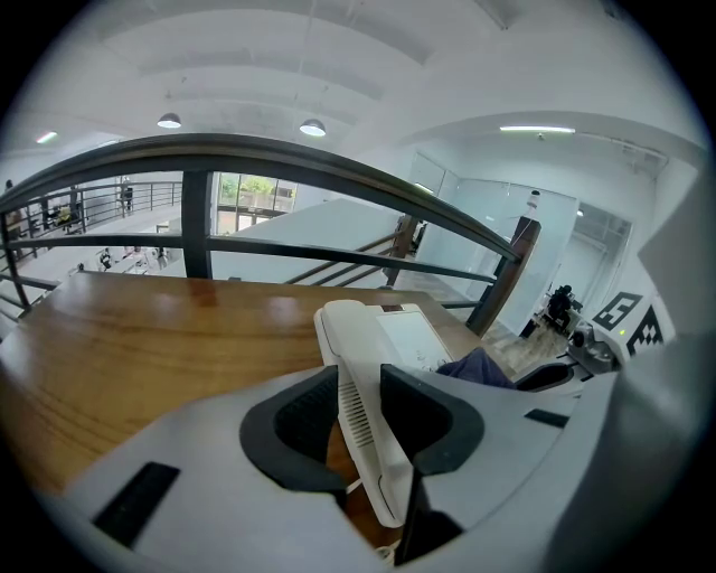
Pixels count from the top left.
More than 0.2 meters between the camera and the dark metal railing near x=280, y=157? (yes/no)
Yes
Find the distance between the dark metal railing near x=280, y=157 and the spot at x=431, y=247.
Roughly 4.98 meters
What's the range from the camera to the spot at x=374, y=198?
Roughly 0.39 meters
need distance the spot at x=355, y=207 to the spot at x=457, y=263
Roughly 3.29 meters
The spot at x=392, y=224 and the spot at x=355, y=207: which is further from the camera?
The spot at x=392, y=224
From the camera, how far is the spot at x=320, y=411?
Roughly 0.09 meters
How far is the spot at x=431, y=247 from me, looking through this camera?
Roughly 4.64 meters
